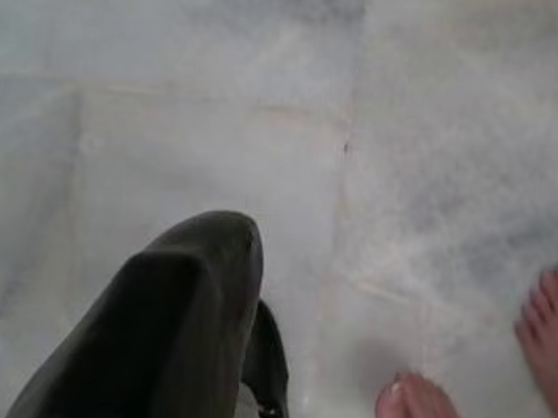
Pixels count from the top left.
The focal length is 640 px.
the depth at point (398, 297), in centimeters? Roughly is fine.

66

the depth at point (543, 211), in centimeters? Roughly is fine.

67

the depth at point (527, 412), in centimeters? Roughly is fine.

65

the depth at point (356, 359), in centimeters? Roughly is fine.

65

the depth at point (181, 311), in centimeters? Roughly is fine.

7

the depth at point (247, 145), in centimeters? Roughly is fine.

68

